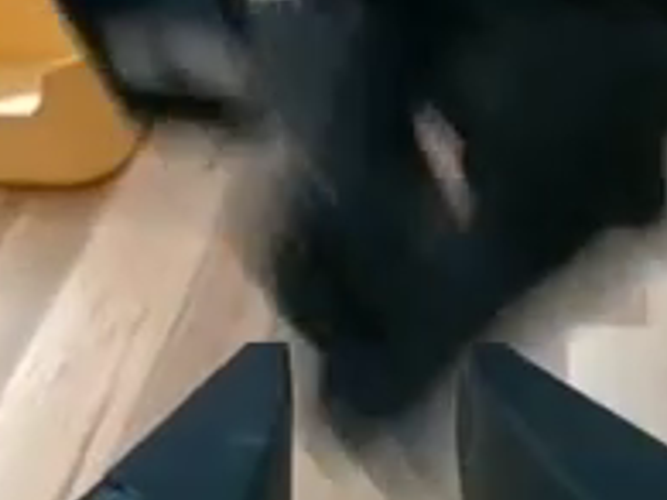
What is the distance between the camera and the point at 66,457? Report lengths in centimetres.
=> It's 41.8cm away.
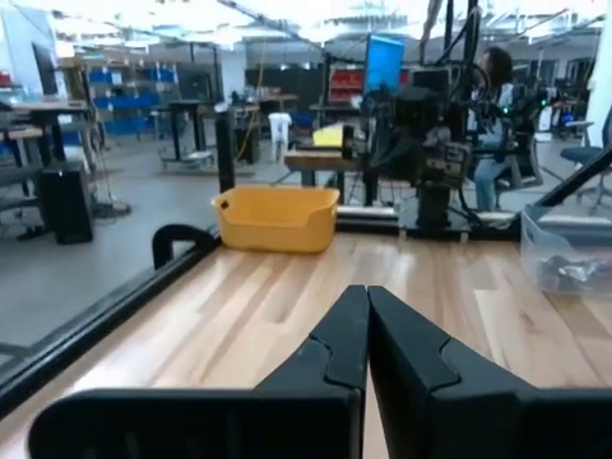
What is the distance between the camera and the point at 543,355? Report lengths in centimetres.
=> It's 39.9cm away.
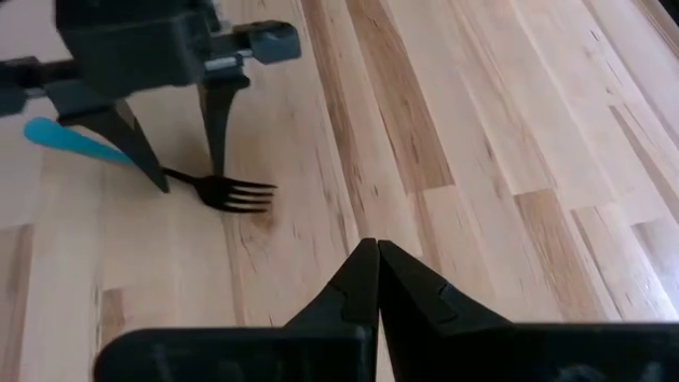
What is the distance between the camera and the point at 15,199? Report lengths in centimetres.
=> It's 25.1cm away.
